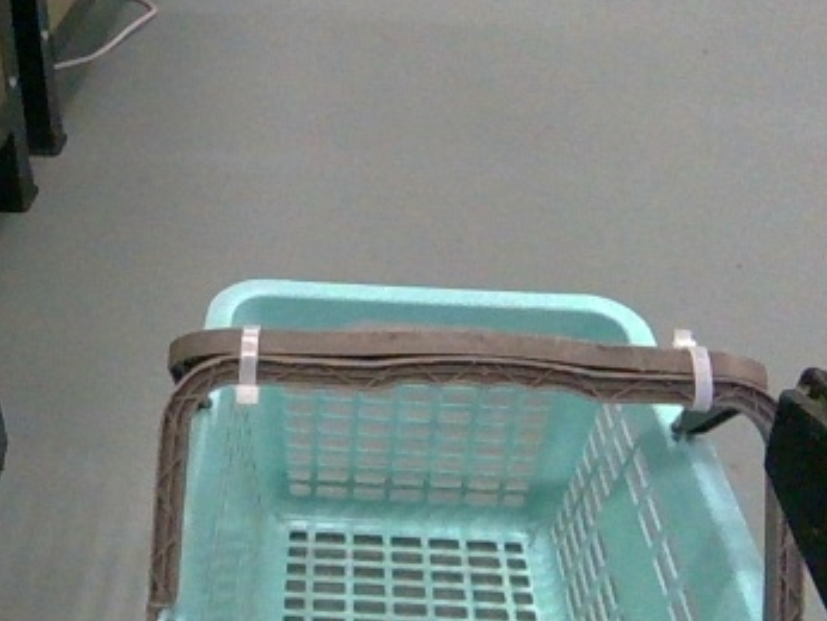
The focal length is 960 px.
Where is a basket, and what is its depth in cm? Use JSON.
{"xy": [443, 555], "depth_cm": 68.5}
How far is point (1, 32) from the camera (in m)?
1.024
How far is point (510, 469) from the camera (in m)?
0.668
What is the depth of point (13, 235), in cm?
104.5
